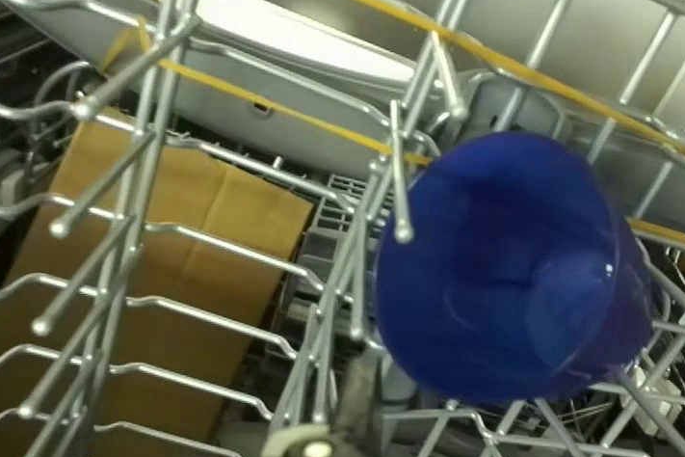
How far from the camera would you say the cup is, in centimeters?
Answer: 22.0
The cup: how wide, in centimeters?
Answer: 7.5
